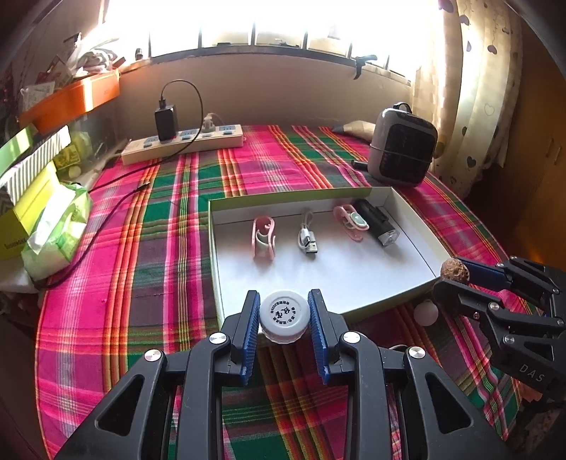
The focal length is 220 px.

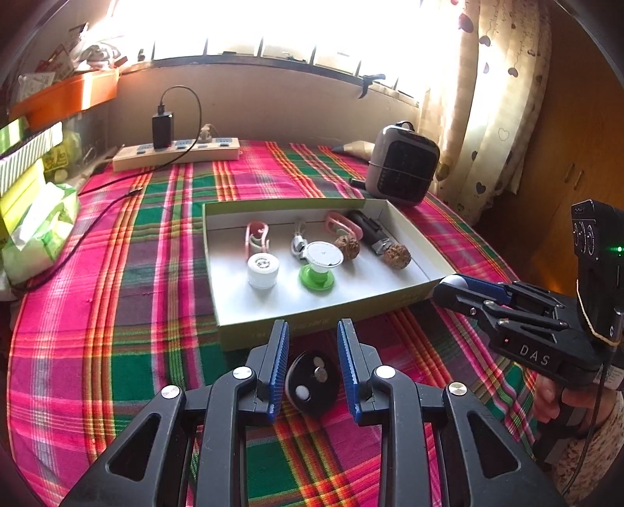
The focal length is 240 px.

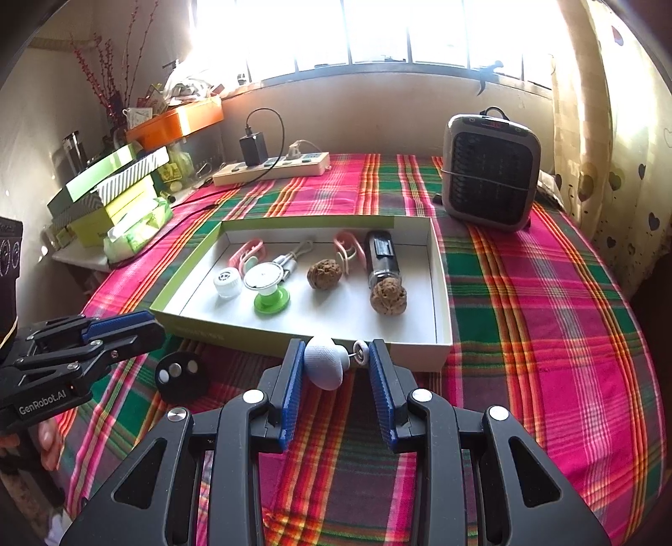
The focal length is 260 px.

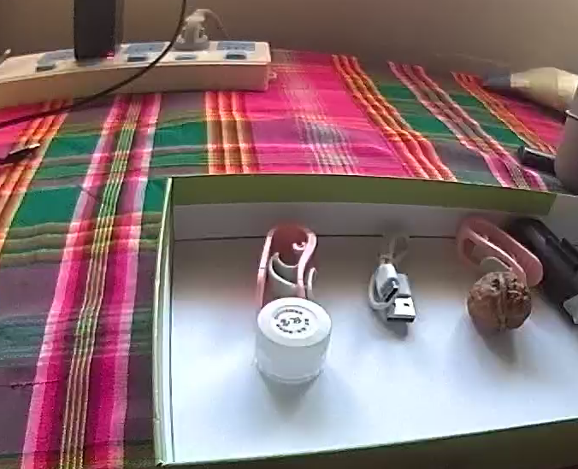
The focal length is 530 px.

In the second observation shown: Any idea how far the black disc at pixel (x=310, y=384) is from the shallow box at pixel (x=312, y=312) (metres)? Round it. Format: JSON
{"value_m": 0.05}
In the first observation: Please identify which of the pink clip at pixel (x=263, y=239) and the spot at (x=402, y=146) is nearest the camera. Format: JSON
{"value": "pink clip at pixel (x=263, y=239)"}
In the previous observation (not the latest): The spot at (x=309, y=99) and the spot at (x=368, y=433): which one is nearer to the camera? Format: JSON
{"value": "spot at (x=368, y=433)"}
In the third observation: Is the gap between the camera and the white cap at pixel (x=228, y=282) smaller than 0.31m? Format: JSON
{"value": true}
